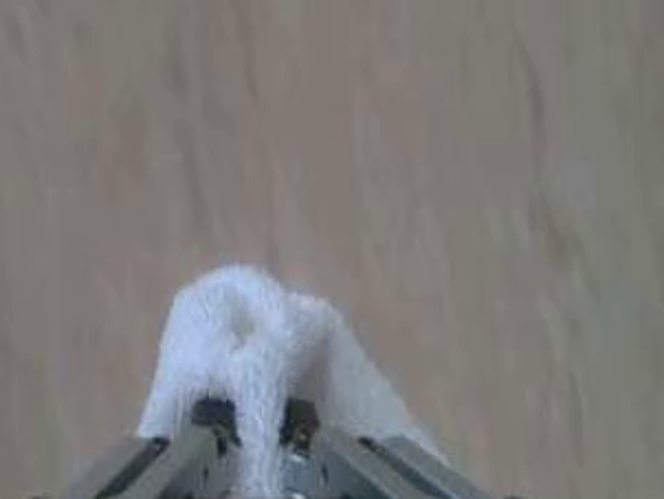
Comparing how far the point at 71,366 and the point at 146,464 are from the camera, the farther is the point at 71,366.
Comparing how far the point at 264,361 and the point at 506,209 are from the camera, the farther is the point at 506,209.
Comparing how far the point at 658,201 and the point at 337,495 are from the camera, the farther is the point at 658,201.
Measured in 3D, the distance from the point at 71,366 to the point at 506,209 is 170 millimetres.
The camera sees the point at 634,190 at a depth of 289 millimetres.
